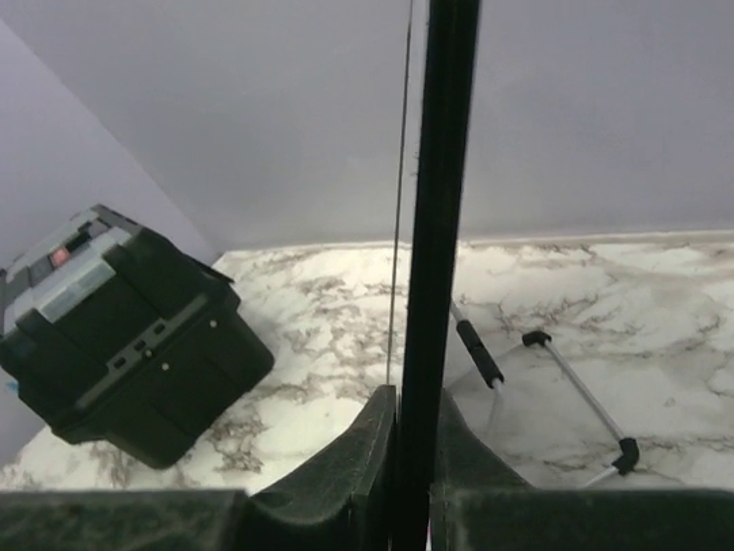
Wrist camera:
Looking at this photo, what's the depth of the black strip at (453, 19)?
Estimated at 70 mm.
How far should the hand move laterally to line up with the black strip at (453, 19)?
From here, 8 mm to the right.
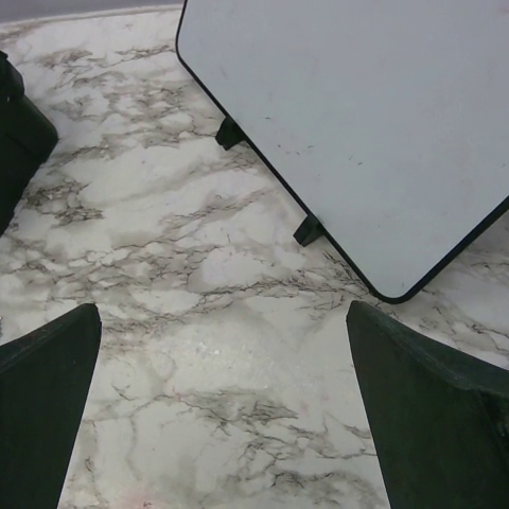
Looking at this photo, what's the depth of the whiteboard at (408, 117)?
Estimated at 301 mm.
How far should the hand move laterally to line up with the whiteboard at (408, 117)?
From here, 130 mm to the right.
